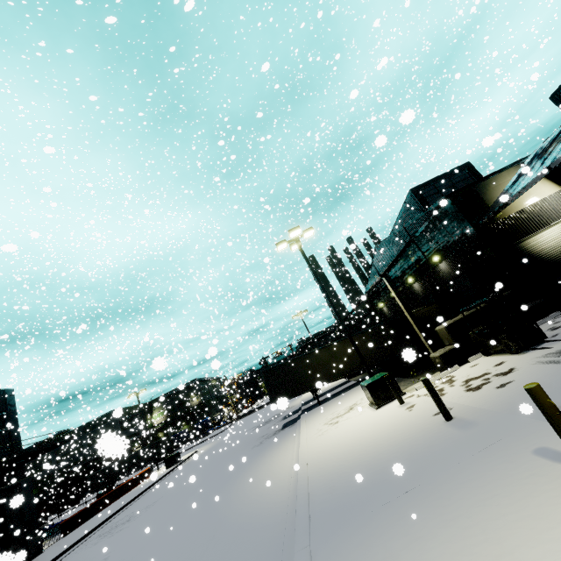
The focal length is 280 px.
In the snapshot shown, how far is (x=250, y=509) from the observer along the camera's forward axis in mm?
9117

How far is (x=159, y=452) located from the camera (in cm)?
5159

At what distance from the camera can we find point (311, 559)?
481 cm

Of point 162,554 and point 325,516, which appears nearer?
point 325,516

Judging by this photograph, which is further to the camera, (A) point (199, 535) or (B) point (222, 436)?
(B) point (222, 436)

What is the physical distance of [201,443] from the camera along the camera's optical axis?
48.2 meters

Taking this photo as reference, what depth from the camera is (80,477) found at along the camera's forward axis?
200 feet

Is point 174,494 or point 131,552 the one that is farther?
point 174,494

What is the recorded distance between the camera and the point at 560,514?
133 inches

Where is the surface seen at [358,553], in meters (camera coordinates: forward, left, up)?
(4.41, -1.22, -4.30)

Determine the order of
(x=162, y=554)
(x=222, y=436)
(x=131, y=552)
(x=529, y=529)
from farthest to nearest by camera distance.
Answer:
(x=222, y=436)
(x=131, y=552)
(x=162, y=554)
(x=529, y=529)

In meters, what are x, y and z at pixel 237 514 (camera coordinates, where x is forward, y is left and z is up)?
(9.25, 1.43, -7.73)

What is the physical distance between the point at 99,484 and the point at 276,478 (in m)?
59.8

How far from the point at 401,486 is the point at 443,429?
7.52 ft

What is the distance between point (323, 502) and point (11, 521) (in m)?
24.6

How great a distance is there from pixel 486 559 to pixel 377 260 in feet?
93.4

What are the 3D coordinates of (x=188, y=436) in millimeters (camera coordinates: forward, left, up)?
(66125, 21801, -36679)

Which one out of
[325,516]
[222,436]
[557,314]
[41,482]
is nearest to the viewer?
[325,516]

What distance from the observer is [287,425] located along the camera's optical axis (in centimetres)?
2156

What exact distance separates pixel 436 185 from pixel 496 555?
71.9 feet

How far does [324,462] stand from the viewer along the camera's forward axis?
29.8ft

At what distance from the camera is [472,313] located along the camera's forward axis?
13602 mm

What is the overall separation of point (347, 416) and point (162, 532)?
357 inches
